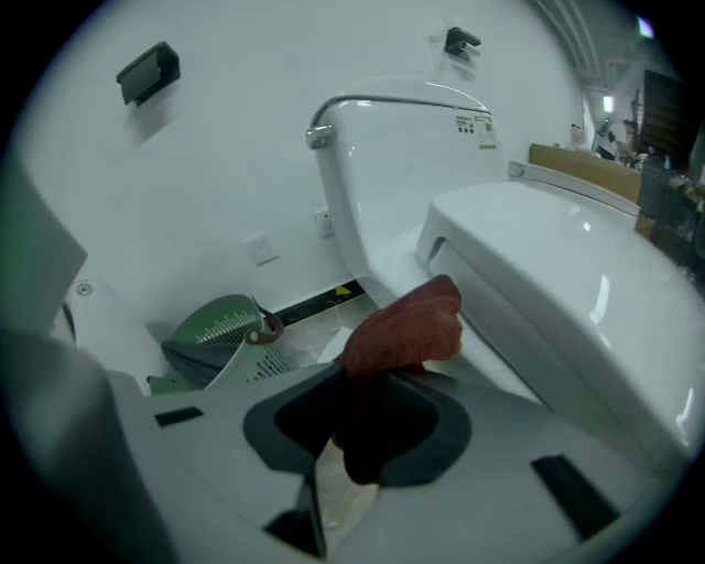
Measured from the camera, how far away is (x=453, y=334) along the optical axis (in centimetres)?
8.0

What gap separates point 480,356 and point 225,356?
0.627m

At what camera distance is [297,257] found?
1.891 feet

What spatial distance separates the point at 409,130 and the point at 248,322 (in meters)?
0.612

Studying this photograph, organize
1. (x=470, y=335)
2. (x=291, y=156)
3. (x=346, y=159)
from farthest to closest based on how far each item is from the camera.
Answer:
1. (x=291, y=156)
2. (x=346, y=159)
3. (x=470, y=335)

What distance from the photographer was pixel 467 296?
0.109m

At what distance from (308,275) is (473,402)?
62.9cm

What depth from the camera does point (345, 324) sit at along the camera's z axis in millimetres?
652

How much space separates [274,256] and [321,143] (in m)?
0.439

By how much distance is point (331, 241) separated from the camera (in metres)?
0.590

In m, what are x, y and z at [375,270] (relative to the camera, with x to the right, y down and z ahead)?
(0.021, -0.012, 0.211)

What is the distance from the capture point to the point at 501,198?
13.5 cm

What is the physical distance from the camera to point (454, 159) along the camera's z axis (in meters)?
0.238

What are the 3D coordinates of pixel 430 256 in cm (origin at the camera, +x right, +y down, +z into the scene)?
(7.1, -2.4, 15.7)

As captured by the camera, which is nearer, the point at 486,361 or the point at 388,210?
the point at 486,361

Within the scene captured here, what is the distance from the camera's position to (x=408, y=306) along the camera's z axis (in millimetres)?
101

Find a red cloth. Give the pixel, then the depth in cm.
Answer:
(402, 325), 9.4 cm

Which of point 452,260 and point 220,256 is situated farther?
point 220,256
